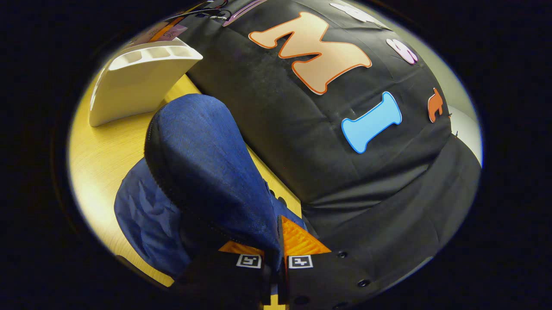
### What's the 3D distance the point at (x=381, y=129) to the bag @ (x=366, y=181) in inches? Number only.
10.5

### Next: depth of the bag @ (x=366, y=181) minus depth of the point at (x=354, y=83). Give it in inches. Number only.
6.5

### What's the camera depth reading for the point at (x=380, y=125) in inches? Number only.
16.1

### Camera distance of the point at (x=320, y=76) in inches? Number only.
14.4

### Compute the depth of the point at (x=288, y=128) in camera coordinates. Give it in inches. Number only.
18.7

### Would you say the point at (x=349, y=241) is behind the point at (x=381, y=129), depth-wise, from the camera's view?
Yes

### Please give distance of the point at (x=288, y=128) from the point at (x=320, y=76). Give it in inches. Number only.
9.7

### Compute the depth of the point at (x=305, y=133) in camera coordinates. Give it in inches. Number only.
18.6

